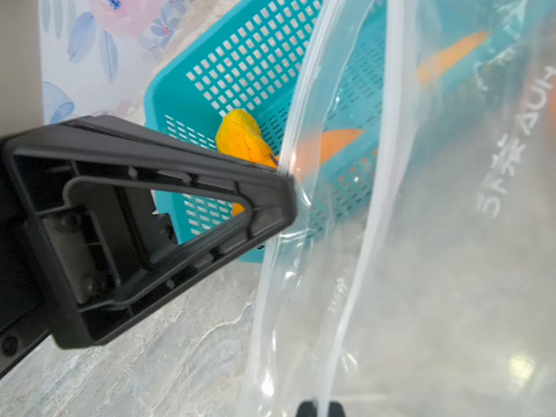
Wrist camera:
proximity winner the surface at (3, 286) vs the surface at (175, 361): surface at (3, 286)
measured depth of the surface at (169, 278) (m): 0.13
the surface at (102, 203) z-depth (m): 0.13
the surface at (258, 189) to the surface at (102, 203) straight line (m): 0.05
